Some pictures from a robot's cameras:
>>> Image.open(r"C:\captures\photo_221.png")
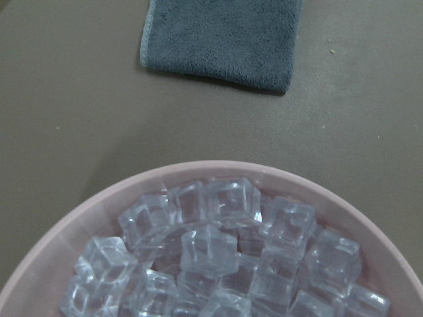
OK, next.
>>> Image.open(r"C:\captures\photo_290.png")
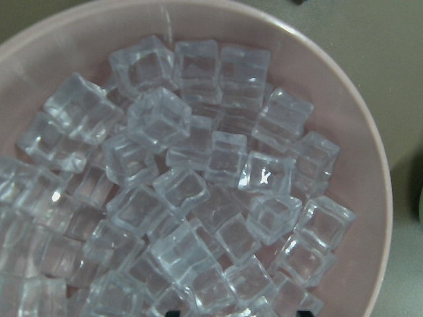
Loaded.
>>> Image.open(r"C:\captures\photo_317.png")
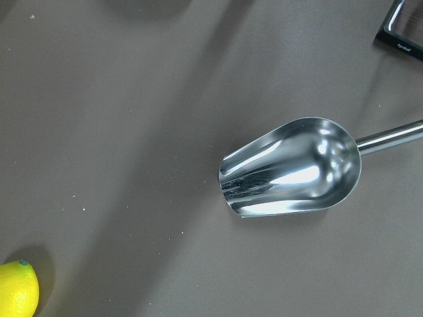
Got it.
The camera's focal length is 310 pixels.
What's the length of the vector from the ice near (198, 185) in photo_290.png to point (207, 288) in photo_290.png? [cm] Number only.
5.8
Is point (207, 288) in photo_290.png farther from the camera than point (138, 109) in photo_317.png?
Nope.
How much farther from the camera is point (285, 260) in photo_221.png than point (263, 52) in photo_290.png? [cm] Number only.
2.6
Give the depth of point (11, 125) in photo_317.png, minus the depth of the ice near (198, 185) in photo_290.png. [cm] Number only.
19.8
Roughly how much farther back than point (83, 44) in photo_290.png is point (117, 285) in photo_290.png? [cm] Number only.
4.3
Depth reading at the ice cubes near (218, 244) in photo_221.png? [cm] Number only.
16.7
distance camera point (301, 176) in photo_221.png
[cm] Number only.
24.2
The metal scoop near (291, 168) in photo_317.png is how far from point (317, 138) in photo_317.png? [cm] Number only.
4.2
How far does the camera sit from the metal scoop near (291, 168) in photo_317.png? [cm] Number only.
33.0
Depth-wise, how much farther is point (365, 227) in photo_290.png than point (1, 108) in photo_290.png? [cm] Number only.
5.0
